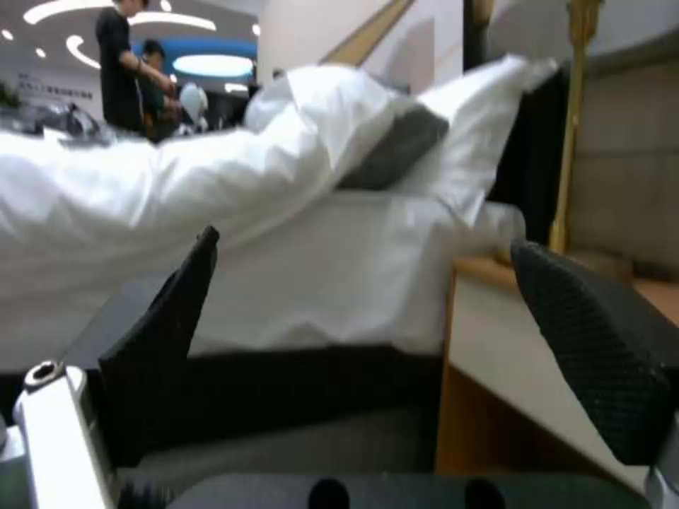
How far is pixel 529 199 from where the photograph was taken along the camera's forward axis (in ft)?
2.58

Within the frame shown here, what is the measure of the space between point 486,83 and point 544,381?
500 mm

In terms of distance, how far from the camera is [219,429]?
568mm

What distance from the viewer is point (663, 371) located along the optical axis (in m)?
0.07

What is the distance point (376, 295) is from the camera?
0.61m

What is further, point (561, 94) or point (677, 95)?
point (561, 94)

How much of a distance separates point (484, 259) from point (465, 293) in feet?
0.23

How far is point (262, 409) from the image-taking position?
0.59 meters

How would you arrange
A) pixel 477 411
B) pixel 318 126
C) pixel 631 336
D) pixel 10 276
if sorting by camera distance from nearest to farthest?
1. pixel 631 336
2. pixel 10 276
3. pixel 318 126
4. pixel 477 411

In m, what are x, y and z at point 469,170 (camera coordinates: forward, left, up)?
(0.724, -0.274, 0.143)

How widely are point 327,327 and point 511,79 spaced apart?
22.60 inches

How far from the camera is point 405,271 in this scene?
0.62 meters

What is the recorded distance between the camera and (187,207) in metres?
0.46

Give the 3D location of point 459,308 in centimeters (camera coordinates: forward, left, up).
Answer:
(64.1, -22.2, -6.9)

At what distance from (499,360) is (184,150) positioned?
0.55 m

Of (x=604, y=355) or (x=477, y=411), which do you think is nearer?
(x=604, y=355)

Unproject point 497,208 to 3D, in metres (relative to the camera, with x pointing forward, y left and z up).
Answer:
(0.723, -0.333, 0.081)

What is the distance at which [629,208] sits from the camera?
2.130 ft

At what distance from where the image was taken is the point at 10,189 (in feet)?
1.29

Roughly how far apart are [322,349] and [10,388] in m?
0.44

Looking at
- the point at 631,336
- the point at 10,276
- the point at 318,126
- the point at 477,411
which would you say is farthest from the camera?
the point at 477,411

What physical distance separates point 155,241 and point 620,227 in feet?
2.70

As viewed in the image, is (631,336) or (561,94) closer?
(631,336)
